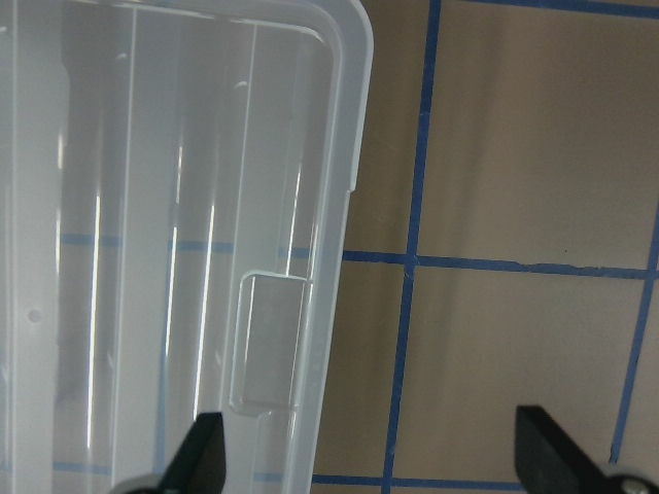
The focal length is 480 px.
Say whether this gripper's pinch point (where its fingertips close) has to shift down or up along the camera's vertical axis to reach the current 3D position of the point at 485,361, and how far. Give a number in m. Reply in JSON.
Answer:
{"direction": "down", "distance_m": 0.057}

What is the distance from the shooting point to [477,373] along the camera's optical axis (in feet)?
1.580

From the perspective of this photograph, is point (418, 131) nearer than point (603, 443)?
Yes

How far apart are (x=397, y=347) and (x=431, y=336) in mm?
35

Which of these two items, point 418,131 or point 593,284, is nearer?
point 418,131

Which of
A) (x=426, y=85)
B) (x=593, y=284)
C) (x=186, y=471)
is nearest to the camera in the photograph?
(x=186, y=471)

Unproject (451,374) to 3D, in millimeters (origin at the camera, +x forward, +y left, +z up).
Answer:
(481, -120, -128)

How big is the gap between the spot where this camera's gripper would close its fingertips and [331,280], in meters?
0.112

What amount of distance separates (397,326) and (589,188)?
0.223m

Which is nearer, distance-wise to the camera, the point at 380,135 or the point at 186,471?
the point at 186,471

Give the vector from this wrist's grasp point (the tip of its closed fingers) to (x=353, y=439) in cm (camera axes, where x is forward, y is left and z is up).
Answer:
(33.1, -1.1, -14.0)

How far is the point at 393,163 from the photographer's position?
0.441 metres

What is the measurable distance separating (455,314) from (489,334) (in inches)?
1.62

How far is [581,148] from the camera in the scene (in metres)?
0.444

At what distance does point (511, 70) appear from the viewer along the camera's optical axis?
1.406 ft

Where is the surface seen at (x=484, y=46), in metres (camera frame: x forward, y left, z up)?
(0.424, -0.135, 0.178)

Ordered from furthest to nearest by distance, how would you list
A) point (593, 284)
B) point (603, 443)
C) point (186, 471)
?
point (603, 443)
point (593, 284)
point (186, 471)

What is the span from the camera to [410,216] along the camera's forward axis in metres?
0.450

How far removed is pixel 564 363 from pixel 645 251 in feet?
0.441

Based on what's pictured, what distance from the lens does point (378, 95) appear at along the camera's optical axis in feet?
1.409

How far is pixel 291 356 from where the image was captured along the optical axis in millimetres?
405

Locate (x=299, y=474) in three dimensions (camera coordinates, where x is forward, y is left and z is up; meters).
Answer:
(0.290, 0.020, -0.138)

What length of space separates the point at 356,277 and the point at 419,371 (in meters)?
0.116

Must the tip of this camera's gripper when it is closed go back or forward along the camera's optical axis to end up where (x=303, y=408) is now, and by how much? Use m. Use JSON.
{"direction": "forward", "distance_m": 0.122}

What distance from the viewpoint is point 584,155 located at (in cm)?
44.5

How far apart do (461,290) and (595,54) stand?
0.245m

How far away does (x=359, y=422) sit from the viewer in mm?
487
